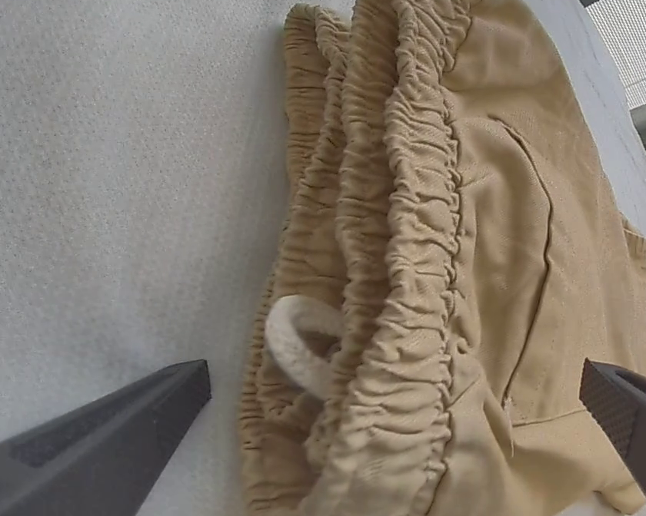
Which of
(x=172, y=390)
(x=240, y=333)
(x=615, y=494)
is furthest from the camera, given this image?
(x=615, y=494)

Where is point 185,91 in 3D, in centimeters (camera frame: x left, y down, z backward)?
(3.8, -4.3, -9.9)

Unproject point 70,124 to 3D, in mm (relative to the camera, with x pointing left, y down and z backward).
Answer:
(58, -27, -80)

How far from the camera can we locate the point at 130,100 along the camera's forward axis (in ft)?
0.29

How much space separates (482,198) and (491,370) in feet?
0.17

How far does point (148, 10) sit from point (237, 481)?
122 mm

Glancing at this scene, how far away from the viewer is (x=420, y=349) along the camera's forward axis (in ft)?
0.25

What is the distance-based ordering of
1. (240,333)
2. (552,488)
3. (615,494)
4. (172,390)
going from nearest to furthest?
1. (172,390)
2. (240,333)
3. (552,488)
4. (615,494)

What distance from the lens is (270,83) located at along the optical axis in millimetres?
117

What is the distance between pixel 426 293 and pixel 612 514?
321mm

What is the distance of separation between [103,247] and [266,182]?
4.7 centimetres

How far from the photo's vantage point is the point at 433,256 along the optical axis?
0.08 m

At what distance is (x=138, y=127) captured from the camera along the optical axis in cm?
9.0

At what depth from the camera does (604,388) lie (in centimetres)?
8.0

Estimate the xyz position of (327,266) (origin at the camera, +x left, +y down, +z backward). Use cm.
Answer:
(-0.1, 0.2, -9.2)

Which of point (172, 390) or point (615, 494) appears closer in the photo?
point (172, 390)

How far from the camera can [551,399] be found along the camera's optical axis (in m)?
0.13

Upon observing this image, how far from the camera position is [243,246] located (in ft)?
0.34

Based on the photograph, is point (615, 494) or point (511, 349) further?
point (615, 494)

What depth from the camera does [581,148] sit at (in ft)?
0.67

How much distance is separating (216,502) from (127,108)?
9.3cm

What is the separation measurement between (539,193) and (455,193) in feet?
0.16

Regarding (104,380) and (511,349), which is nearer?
(104,380)
